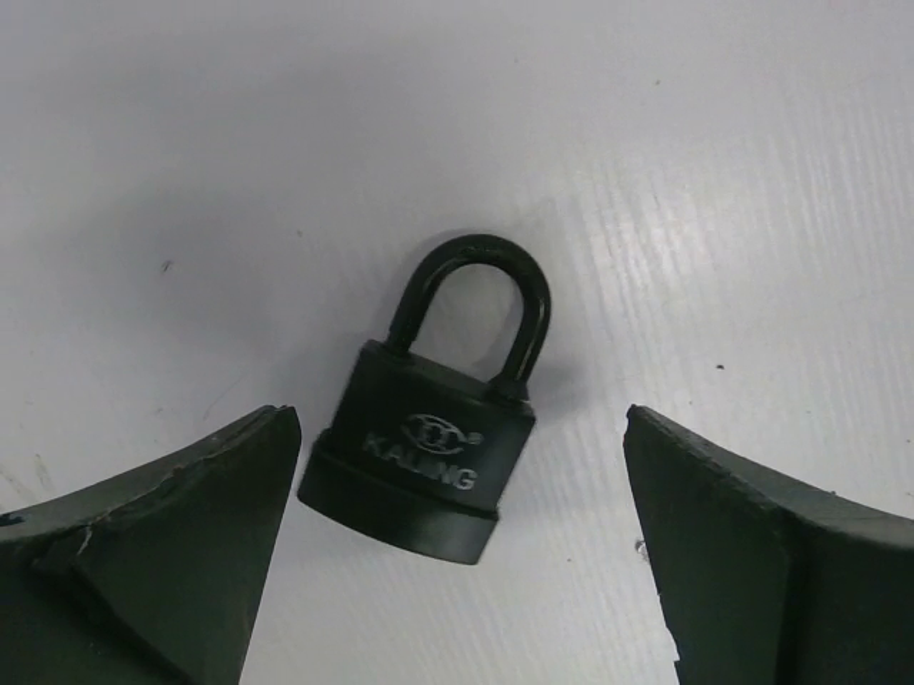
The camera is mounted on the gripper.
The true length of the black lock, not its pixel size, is 89 millimeters.
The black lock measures 51 millimeters across.
